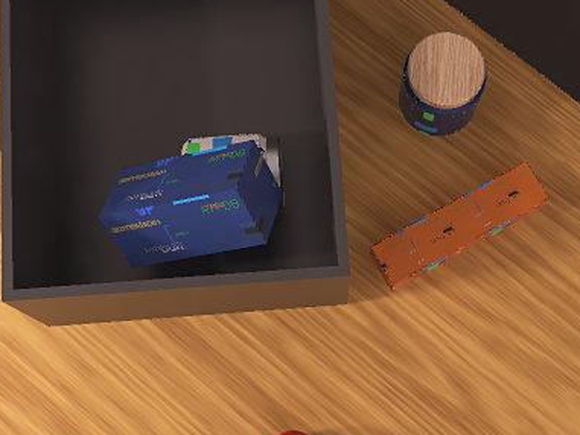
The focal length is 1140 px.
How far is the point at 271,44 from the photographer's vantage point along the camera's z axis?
1.206 metres

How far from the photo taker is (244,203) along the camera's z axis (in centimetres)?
98.7

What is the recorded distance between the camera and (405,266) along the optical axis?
1.114 metres

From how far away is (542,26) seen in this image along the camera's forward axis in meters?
1.458

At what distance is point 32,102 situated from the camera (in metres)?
1.108

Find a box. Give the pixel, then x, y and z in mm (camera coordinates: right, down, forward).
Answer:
[192,204], at (-85, -11, 1000)

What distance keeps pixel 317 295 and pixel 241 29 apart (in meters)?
0.315

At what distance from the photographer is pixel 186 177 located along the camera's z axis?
1.025m

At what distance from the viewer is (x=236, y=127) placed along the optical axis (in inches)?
46.74

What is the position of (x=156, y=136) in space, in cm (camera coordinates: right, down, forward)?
(-13.9, -8.5, 118.8)

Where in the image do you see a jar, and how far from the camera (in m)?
(442, 84), 1.088 m

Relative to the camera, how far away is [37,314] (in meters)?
1.065

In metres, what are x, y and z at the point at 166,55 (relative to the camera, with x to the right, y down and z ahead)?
(-0.130, -0.172, 1.207)
